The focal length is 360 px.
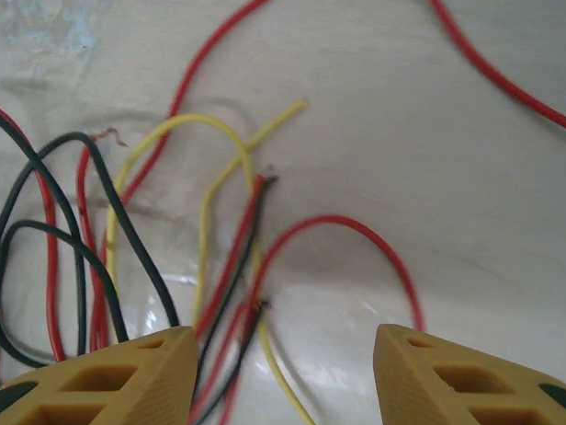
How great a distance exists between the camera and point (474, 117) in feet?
0.438

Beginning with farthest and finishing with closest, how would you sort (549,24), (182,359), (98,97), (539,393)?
(98,97)
(549,24)
(182,359)
(539,393)

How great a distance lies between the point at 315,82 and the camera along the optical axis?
0.139 m

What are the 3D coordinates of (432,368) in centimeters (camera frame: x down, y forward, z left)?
(3.0, 7.0, -2.9)

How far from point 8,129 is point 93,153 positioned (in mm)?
40

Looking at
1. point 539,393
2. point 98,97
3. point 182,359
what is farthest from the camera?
point 98,97

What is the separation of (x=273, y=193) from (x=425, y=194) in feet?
0.193

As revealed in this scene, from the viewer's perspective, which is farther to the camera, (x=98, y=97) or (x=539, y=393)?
(x=98, y=97)

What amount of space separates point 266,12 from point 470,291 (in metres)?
0.133

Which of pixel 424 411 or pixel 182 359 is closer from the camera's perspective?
pixel 424 411

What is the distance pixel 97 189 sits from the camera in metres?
0.153

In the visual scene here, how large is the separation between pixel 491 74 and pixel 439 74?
0.018m

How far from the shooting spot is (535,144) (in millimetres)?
132

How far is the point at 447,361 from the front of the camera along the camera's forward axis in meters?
0.072

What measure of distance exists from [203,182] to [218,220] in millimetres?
16

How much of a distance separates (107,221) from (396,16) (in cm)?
14.2

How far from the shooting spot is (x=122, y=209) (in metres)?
0.149

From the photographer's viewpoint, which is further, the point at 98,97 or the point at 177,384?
the point at 98,97

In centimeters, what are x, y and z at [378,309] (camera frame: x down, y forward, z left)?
(3.8, 14.3, -3.8)

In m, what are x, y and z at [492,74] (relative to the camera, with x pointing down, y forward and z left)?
(-0.050, 0.131, -0.077)

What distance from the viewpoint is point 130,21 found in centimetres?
14.6

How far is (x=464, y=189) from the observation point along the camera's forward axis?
0.136 meters

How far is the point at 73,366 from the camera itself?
71 millimetres
